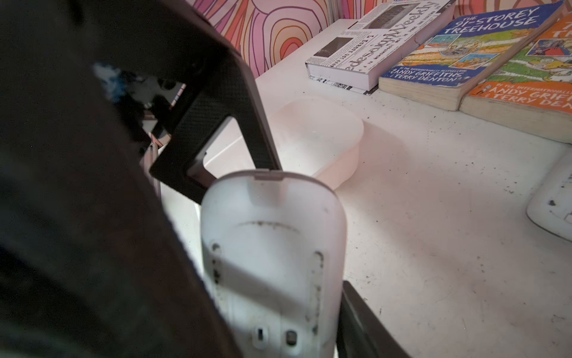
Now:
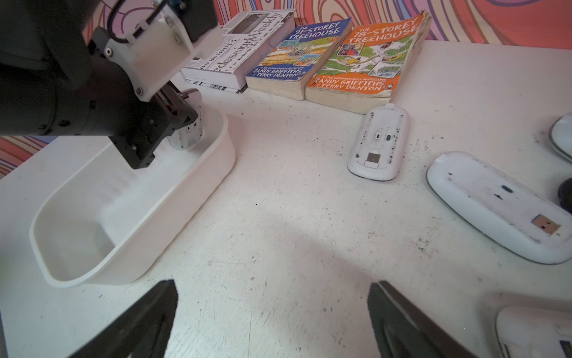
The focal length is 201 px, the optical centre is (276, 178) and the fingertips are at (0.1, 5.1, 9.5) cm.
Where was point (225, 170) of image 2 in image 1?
[347, 175]
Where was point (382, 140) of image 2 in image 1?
out of view
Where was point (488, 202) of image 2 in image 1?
out of view
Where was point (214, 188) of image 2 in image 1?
[331, 191]
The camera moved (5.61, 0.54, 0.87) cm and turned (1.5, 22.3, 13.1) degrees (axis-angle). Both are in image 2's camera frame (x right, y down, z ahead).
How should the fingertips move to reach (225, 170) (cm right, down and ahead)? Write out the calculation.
Same point in image 1: (347, 175)
Lens distortion: small
Corrected for the turn = (347, 175) rotated by (-1.5, -22.3, -13.1) degrees = (265, 174)
Disparity in x = 265 - 225 = 40 px
Pixels from centre = 265 - 276 = -11 px
Depth = (focal length × move right - pixels from centre × move ahead) / disparity = (201 × 5.61 - (-11) × 0.87) / 40 = (1127.61 - (-9.57)) / 40 = 1137.18 / 40 = 28.4 cm
Right of the camera ≈ -7.1 cm
Down from the camera ≈ -1.0 cm
Offset = (right, down, depth) - fingertips = (-7.1, -1.0, 28.4) - (0.1, 5.1, 9.5) = (-7.2, -6.1, 18.9) cm
Would closing now pinch that exact spot? no
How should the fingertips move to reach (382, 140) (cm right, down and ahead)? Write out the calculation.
Same point in image 1: out of view, so can't triangulate
Depth ≈ 24.5 cm
Right of the camera ≈ 13.0 cm
Down from the camera ≈ -4.3 cm
Offset = (right, down, depth) - fingertips = (13.0, -4.3, 24.5) - (0.1, 5.1, 9.5) = (12.9, -9.4, 15.0) cm
Would closing now pinch that exact spot? no
